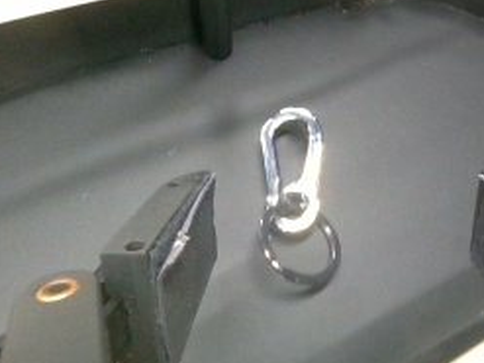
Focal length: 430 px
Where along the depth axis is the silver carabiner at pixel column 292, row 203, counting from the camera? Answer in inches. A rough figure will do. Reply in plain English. I'd say 6 in.
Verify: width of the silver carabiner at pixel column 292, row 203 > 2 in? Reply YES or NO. NO
